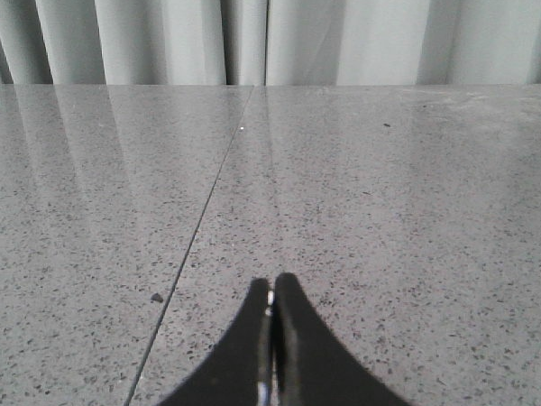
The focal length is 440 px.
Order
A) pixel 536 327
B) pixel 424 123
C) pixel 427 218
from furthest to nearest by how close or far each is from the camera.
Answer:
pixel 424 123, pixel 427 218, pixel 536 327

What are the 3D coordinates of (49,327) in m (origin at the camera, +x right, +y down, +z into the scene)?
(-0.110, 0.062, 0.225)

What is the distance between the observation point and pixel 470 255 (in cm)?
27.4

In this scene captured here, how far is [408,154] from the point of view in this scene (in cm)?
42.0

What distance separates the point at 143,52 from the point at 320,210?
1.620 ft

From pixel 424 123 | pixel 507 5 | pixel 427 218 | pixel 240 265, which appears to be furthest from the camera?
pixel 507 5

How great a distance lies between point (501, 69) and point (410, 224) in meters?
0.48

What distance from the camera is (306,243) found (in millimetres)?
288

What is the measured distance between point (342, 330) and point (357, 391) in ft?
0.52

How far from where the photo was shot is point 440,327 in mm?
221

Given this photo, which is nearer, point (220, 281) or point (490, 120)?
point (220, 281)

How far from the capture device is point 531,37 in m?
0.62

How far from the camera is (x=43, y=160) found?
417 mm

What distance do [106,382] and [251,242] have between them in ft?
0.40

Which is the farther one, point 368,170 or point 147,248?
point 368,170

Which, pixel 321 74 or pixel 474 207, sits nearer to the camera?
pixel 474 207

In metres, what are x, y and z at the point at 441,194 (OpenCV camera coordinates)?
(0.132, -0.007, 0.345)

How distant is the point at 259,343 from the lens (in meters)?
0.08

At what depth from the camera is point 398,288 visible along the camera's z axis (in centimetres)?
24.8

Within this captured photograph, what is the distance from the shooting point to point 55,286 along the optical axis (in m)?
0.25

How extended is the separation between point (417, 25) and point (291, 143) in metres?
0.32

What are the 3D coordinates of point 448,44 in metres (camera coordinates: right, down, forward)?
(0.265, -0.236, 0.659)

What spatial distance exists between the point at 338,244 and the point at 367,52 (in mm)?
469
